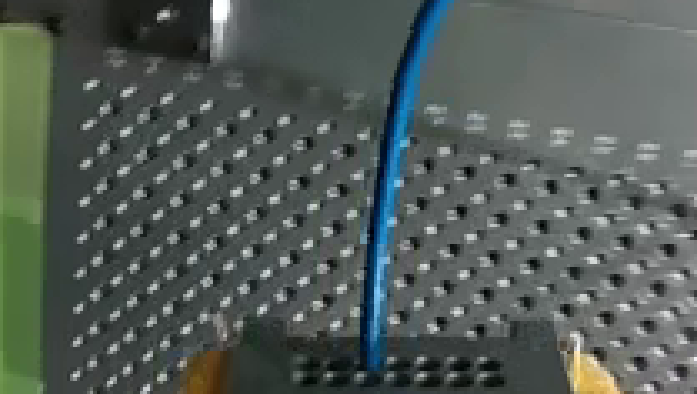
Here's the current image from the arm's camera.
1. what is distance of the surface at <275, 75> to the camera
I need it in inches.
19.1 inches
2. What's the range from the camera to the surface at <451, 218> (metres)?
0.487 metres
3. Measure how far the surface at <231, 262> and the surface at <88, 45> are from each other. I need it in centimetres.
12.7 centimetres
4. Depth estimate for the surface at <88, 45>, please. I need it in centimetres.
49.8 centimetres
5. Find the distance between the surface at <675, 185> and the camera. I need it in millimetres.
460 millimetres
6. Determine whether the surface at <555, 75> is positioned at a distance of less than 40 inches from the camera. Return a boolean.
true
